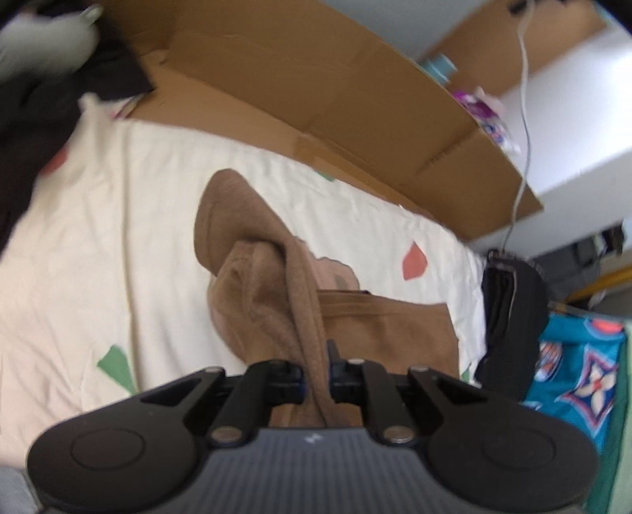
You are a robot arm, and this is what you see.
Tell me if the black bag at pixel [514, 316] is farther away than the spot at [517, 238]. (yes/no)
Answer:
No.
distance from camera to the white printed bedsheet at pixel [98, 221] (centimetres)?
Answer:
25.0
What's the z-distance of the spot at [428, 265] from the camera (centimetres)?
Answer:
49.9
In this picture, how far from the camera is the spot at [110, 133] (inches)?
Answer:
10.4
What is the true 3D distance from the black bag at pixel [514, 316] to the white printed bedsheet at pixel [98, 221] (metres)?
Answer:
0.664
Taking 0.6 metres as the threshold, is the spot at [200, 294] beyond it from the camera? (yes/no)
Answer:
No.
